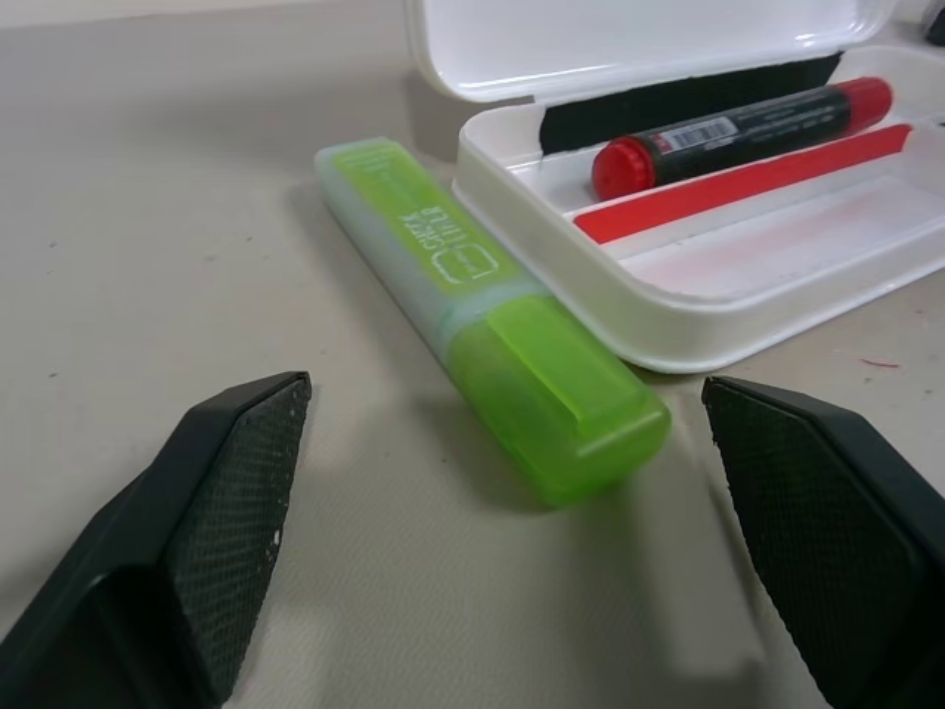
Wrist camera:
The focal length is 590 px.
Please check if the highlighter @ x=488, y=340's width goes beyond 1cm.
Yes.

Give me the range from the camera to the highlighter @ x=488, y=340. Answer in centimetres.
Somewhere near 11cm.

